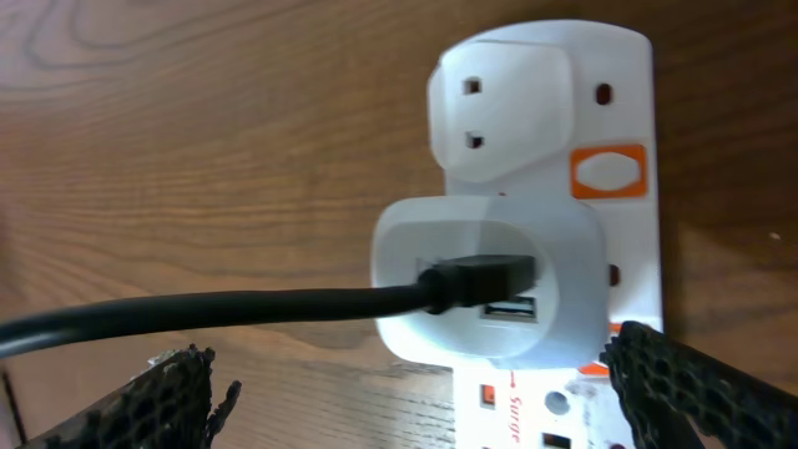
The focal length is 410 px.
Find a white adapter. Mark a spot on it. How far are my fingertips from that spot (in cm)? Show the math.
Where the fingertips would meet: pixel (394, 371), depth ≈ 9.5 cm
White adapter: pixel (541, 89), depth ≈ 12.4 cm
Ahead = object depth - fingertip depth = 12.4 - 9.5 = 2.9 cm
Right of the fingertips ≈ 4.5 cm
Down from the fingertips ≈ -7.6 cm
Straight-line distance = √(ahead² + right² + down²) = √(2.9² + 4.5² + (-7.6)²) = 9.3 cm
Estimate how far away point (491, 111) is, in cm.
13.2
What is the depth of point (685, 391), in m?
0.069
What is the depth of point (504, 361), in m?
0.105
